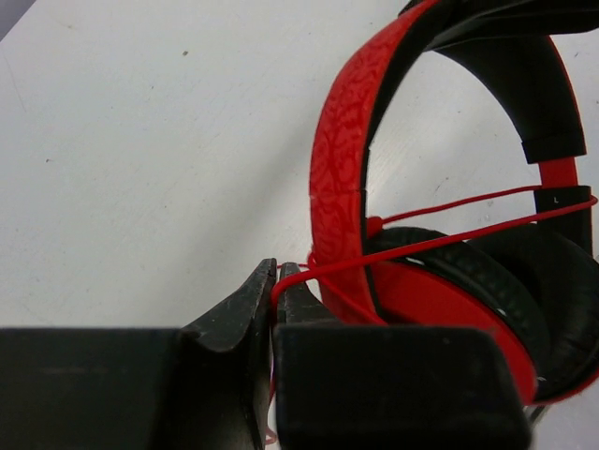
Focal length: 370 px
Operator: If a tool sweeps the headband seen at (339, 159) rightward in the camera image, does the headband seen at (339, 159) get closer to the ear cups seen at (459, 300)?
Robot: yes
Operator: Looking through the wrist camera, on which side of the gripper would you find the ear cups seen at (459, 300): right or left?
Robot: right
